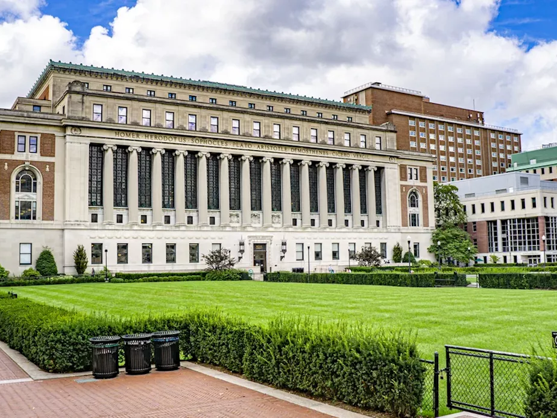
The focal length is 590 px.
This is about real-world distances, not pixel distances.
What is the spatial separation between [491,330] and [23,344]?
586 inches

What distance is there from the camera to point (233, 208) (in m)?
78.1

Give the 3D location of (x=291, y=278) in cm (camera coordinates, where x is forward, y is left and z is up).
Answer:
(6083, -132, -712)

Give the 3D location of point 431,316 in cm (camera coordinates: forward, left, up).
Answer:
(2378, -610, -429)

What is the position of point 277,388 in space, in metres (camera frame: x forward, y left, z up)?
(13.44, 0.02, -4.07)

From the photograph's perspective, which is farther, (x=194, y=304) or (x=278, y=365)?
(x=194, y=304)

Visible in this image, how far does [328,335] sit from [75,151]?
60399mm

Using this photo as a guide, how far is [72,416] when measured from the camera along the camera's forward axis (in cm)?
1133

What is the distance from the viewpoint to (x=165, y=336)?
52.2 feet

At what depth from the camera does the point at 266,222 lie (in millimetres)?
78983

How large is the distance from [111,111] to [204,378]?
5992 cm

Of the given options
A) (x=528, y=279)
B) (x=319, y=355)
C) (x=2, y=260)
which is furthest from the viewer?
(x=2, y=260)

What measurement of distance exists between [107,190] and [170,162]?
30.3ft

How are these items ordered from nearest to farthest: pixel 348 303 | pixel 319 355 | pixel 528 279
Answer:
1. pixel 319 355
2. pixel 348 303
3. pixel 528 279

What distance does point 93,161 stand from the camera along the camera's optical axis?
6915 cm

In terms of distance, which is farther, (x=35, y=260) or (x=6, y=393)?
(x=35, y=260)

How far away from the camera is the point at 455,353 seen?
11.3m

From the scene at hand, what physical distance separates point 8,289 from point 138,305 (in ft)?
67.8

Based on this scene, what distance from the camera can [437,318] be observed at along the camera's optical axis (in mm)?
23098

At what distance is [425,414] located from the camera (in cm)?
1127

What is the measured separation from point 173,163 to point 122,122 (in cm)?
808

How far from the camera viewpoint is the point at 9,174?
64.4 metres

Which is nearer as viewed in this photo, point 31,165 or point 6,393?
point 6,393
